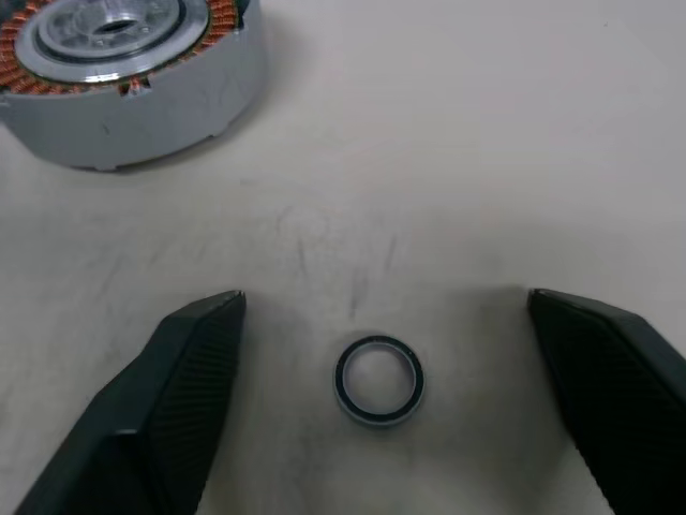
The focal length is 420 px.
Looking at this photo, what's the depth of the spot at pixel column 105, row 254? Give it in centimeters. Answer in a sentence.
In this image, the depth of the spot at pixel column 105, row 254 is roughly 11.3 cm.
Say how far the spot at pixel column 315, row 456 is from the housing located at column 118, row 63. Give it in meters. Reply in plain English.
Straight-line distance, the spot at pixel column 315, row 456 to the housing located at column 118, row 63: 0.113 m.
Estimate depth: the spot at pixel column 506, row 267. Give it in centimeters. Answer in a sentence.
The z-distance from the camera to the spot at pixel column 506, row 267 is 10.8 cm.
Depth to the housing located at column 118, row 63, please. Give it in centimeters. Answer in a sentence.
From the viewpoint of this photo, the housing located at column 118, row 63 is 11.5 cm away.
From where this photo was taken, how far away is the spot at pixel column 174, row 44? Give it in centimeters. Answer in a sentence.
Along the camera's viewing axis, the spot at pixel column 174, row 44 is 11.8 cm out.
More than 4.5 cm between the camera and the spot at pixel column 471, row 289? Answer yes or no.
yes
